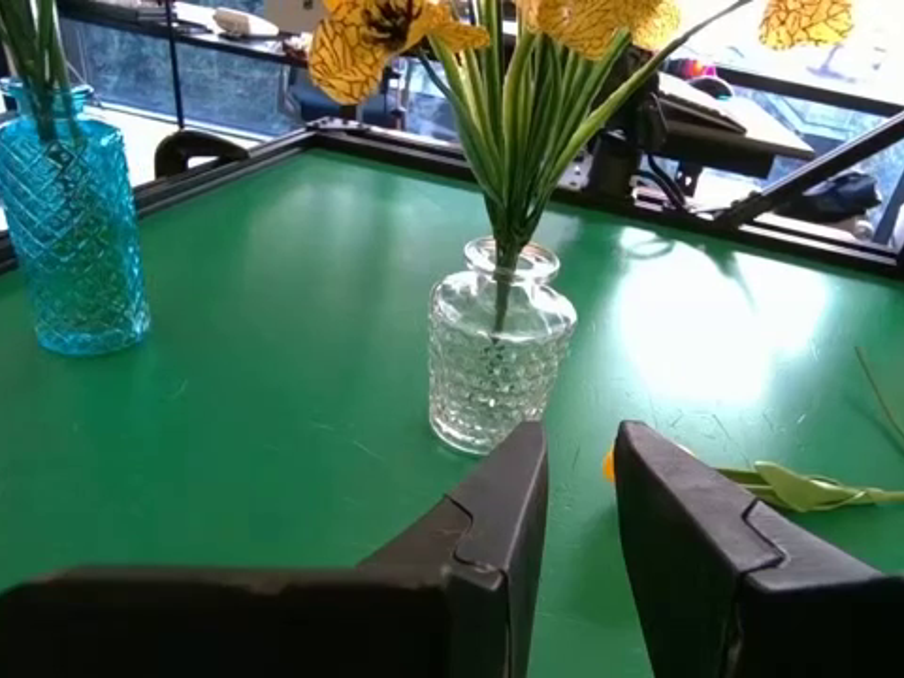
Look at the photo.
direction to move the blue vase to reach the yellow flower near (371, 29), left or right: right
versus the yellow flower, the blue vase in camera depth: farther
